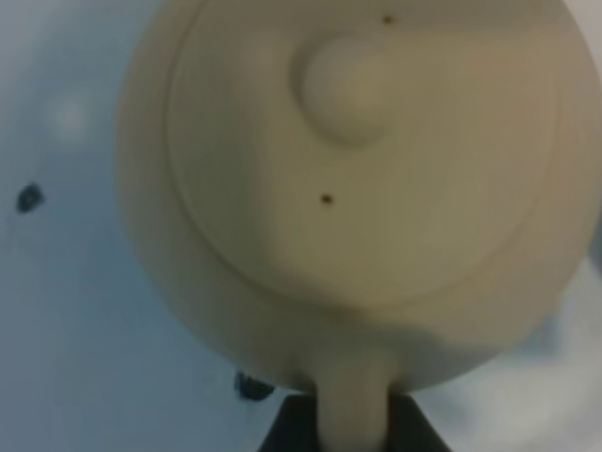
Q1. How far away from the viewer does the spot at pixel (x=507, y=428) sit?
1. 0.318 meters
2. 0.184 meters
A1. 2

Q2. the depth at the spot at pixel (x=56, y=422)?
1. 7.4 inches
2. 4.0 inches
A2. 1

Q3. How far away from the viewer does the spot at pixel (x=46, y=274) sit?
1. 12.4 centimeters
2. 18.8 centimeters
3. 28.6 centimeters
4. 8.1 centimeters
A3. 2

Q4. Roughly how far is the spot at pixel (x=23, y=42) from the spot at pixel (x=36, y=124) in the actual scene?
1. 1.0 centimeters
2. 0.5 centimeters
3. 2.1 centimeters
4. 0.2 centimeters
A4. 3

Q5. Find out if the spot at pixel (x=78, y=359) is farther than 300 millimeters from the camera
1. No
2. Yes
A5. 1

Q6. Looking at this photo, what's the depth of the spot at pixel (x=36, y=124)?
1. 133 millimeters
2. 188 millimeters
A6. 2

